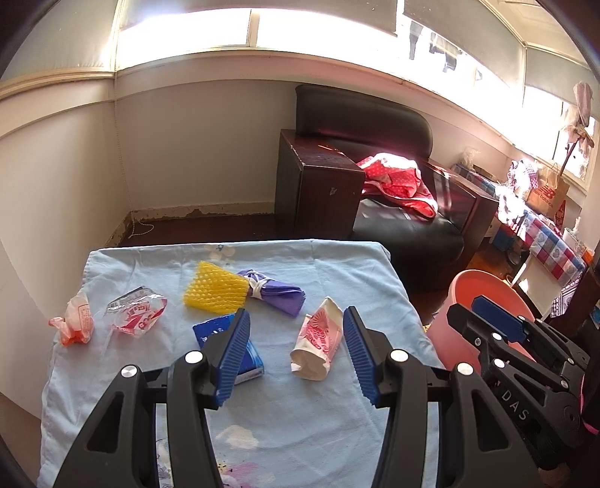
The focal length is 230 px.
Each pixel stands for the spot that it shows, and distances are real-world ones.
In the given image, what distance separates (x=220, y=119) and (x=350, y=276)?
1.08 meters

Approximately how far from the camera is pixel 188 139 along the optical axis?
1018 millimetres

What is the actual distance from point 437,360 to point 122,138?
1.52m

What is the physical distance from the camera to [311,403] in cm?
19.6

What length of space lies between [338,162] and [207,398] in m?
0.66

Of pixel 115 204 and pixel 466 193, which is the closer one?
pixel 466 193

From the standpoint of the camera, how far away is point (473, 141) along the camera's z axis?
1.28m

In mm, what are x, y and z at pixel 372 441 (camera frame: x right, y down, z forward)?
(72, 181, 160)

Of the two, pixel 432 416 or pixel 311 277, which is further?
pixel 311 277

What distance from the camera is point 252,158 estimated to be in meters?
1.19

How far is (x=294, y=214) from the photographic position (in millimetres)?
650

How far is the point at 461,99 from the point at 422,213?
47.40 inches

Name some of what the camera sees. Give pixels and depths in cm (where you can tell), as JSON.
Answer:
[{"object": "purple wrapper", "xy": [277, 290], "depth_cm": 28.3}, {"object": "light blue cloth", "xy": [338, 269], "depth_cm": 35.5}, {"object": "clear red-printed wrapper", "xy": [136, 314]}, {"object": "checked cloth", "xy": [543, 240]}, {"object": "yellow foam net", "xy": [215, 286]}, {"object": "orange-white wrapper", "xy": [74, 318]}]

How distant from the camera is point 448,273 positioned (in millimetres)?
918

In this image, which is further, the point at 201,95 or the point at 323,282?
the point at 201,95

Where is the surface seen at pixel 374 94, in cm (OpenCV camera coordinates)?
(42.5, -88.5, 100.2)

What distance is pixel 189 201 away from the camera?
1274mm

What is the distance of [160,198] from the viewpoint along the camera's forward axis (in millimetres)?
1202
